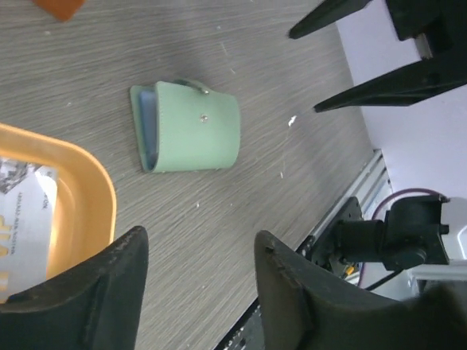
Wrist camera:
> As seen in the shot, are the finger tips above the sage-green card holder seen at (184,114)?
No.
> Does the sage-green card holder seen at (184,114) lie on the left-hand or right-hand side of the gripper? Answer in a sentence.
In the photo, the sage-green card holder seen at (184,114) is found to the left of the gripper.
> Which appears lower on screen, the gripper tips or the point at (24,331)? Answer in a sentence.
In the picture, the point at (24,331) appears lower than the gripper tips.
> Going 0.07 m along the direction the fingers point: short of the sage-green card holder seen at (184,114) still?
yes
